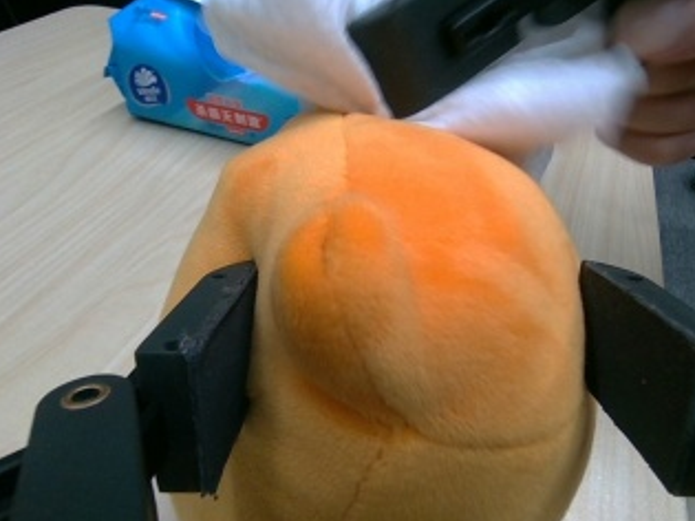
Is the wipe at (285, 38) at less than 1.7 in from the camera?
Nope
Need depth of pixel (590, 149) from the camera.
13 in
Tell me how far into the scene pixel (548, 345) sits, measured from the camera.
3 in
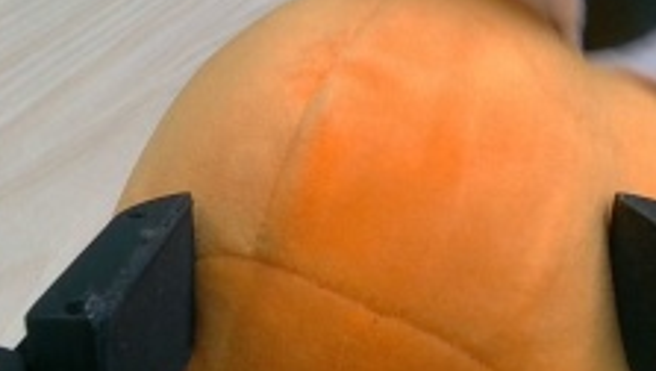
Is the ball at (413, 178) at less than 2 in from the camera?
Nope
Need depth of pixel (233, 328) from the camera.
4 in
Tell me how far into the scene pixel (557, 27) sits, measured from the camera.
5 in
